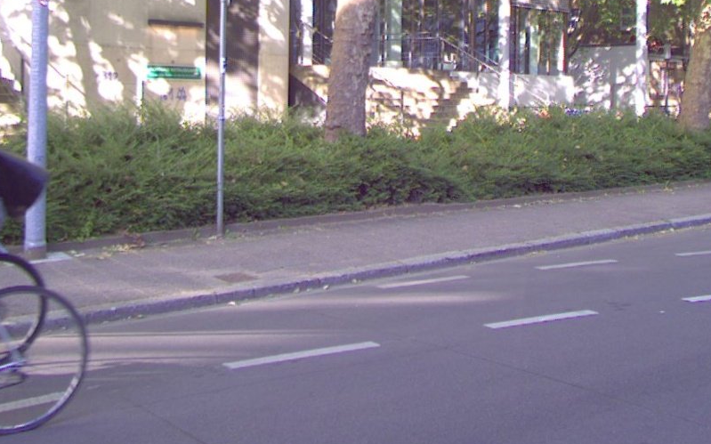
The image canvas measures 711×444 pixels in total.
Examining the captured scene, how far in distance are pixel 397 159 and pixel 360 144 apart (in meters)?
0.51

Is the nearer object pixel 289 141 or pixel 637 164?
pixel 289 141

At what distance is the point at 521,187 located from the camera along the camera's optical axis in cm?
1290

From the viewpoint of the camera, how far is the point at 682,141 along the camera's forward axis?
15.9 m

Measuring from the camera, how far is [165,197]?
9.19m

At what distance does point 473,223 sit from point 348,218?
58.9 inches

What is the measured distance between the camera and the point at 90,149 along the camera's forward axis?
988 cm

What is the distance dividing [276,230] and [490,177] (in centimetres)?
413

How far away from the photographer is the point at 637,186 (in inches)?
578

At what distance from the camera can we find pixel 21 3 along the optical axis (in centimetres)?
1605

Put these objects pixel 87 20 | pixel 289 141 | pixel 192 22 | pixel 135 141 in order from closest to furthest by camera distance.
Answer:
pixel 135 141, pixel 289 141, pixel 87 20, pixel 192 22

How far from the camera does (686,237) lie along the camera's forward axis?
35.1 ft

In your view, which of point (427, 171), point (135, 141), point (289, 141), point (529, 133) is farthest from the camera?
point (529, 133)

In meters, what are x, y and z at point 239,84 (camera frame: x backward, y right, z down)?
(-18.85, -2.50, -2.83)

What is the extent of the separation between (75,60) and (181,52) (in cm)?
226

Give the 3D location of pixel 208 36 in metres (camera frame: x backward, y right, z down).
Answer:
(-18.30, -3.12, -3.74)

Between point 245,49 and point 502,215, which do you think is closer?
point 502,215

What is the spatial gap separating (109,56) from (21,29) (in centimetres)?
167

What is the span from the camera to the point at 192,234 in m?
9.26

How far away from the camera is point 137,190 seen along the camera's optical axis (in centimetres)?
915

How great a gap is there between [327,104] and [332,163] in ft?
3.34

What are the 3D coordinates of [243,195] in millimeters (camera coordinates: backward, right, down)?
(-9724, -1237, -281)

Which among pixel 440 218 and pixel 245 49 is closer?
pixel 440 218
